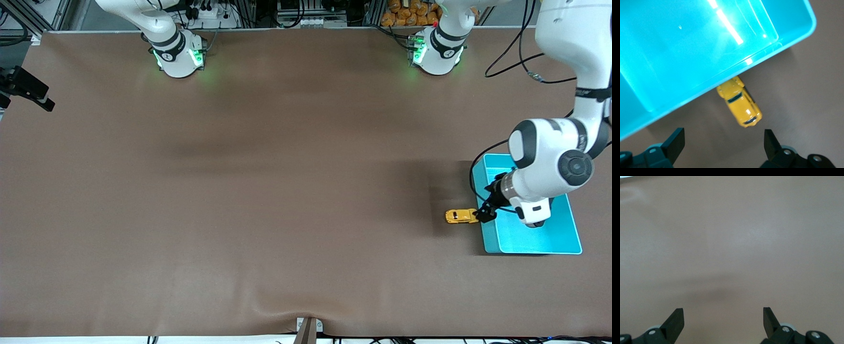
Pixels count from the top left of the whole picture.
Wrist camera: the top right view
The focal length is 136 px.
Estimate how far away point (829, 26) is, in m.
0.24
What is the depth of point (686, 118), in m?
0.28
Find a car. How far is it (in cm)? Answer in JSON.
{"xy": [741, 106], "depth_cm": 23.9}
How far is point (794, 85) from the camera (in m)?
0.26
